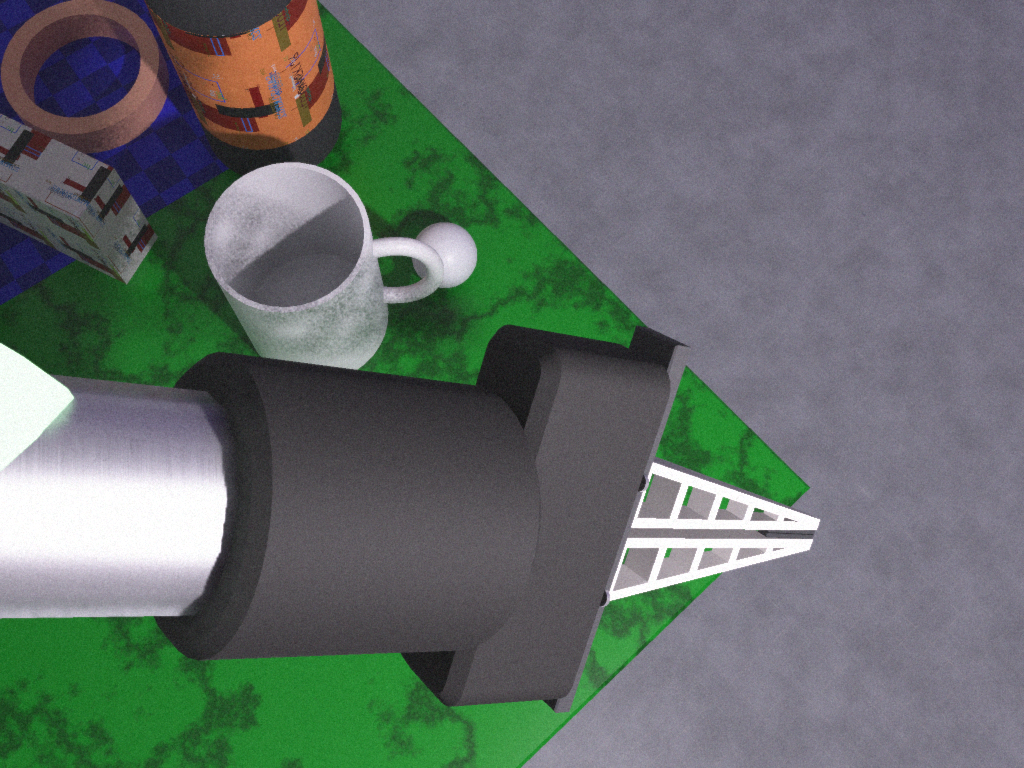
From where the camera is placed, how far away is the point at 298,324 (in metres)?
0.605

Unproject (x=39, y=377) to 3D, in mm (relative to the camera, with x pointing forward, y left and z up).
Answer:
(206, 84, 1)

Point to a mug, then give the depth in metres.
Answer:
(302,259), 0.717 metres

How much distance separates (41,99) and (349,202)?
26.8 cm

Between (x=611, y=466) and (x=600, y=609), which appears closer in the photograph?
(x=611, y=466)

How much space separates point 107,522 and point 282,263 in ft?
1.682

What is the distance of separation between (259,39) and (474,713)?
379mm

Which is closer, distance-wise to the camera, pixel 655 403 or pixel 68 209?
pixel 655 403

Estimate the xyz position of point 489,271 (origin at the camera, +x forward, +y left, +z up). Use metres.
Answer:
(0.721, 0.014, 0.070)

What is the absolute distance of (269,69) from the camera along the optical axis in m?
0.627

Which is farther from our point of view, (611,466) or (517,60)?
(517,60)

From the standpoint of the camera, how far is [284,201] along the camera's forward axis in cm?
64.8

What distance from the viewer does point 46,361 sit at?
69.7 cm

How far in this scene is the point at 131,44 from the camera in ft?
2.505

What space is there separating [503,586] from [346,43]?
58.6 cm

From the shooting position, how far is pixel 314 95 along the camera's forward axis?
68.0 centimetres

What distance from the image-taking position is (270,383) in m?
0.240

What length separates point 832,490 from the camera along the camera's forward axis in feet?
5.159
